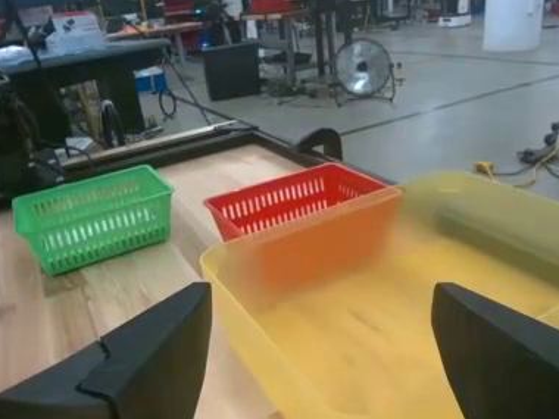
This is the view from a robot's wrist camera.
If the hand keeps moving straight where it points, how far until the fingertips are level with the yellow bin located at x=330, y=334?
About 20.2 cm along the axis.

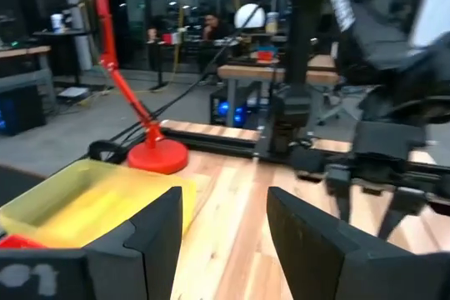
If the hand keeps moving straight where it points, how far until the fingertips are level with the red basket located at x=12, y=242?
About 19.3 cm along the axis.

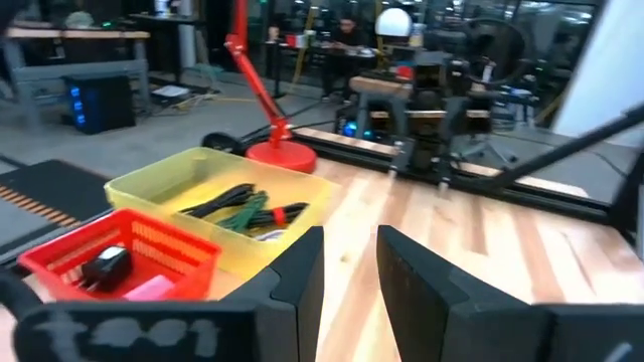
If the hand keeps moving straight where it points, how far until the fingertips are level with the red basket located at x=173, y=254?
About 22.2 cm along the axis.

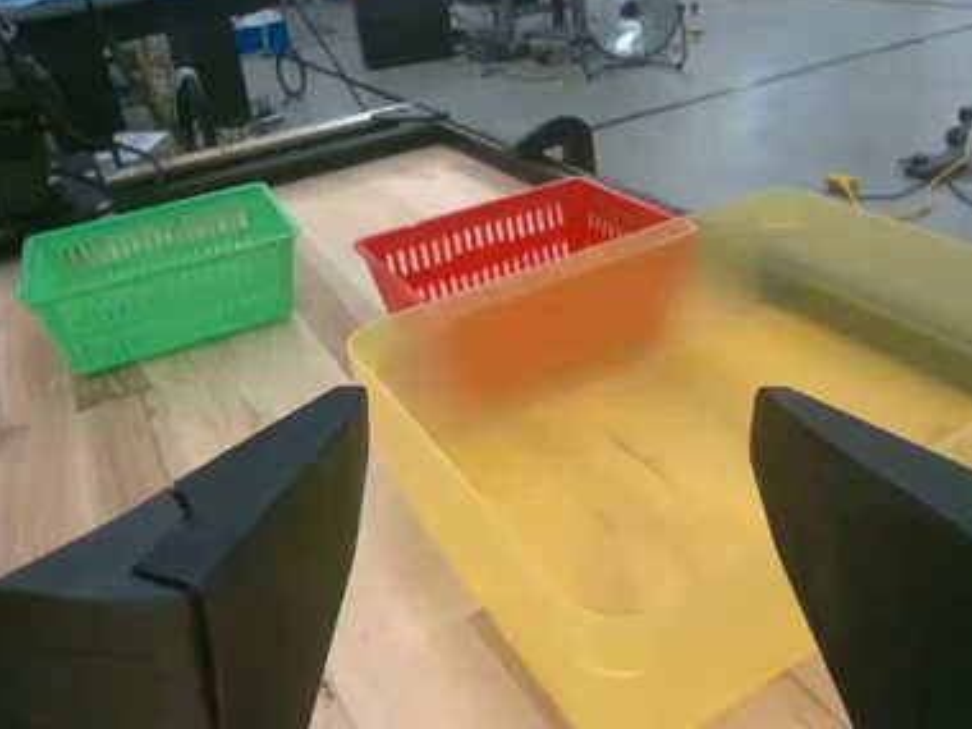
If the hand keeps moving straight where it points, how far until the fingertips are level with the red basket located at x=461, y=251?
About 36.1 cm along the axis.

